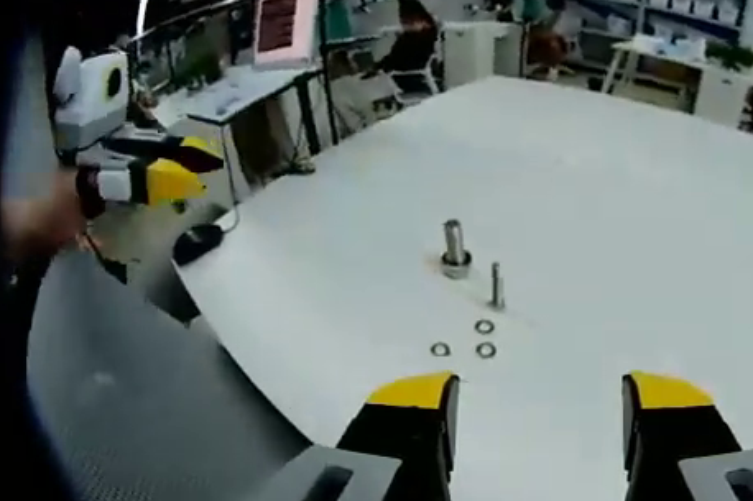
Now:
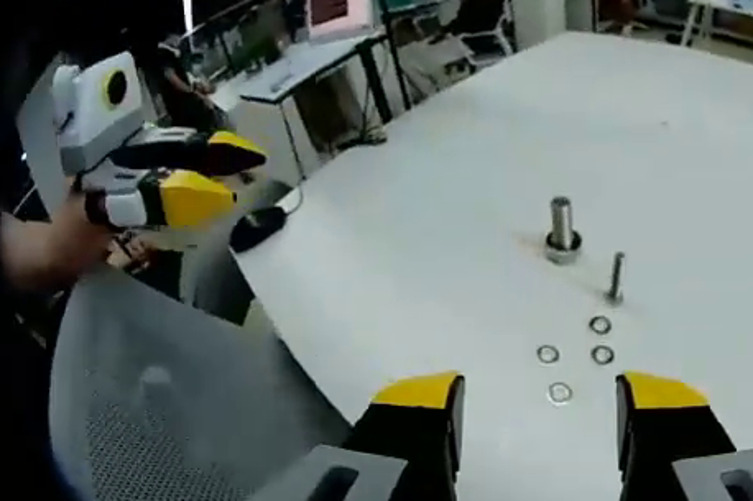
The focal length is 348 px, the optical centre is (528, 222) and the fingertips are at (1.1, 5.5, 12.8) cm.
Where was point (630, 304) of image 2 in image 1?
[510, 310]
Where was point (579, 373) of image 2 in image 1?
[467, 365]
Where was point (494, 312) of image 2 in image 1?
[397, 317]
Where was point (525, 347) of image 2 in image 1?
[421, 345]
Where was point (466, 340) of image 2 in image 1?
[370, 343]
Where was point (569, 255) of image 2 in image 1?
[462, 270]
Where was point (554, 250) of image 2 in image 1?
[449, 266]
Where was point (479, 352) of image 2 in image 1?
[384, 349]
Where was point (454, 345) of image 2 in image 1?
[364, 345]
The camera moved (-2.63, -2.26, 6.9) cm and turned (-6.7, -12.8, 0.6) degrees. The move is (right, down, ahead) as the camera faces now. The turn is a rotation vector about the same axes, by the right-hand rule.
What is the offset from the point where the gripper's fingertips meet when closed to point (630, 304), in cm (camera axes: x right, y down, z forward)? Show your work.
In image 1: (510, 310)
Lens distortion: too large to triangulate
Depth by eye ≈ 29.7 cm
Right of the camera ≈ 9.1 cm
Down from the camera ≈ 7.4 cm
From the fingertips = (right, down, depth) − fingertips = (9.1, 7.4, 29.7) − (1.1, 5.5, 12.8) = (8.0, 1.9, 16.9) cm
If I closed now, would that point be between the fingertips? no
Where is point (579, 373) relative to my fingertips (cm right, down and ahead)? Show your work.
In image 1: (467, 365)
Lens distortion: small
With the camera's turn undone = (467, 365) rotated by (6.7, 12.8, -0.6) degrees = (548, 318)
Disparity in y = 318 − 373 = -55 px
Pixels from centre = 318 − 222 = 96 px
Depth = (focal length × move down − pixels from centre × move ahead) / disparity = (348 × (-2.26) − 96 × 6.9) / (-55) = (-786.48 − 662.4) / (-55) = -1448.88 / (-55) = 26.3 cm
Right of the camera ≈ 4.2 cm
Down from the camera ≈ 12.4 cm
From the fingertips = (right, down, depth) − fingertips = (4.2, 12.4, 26.3) − (1.1, 5.5, 12.8) = (3.1, 6.9, 13.5) cm
If I closed now, would that point be between the fingertips? no
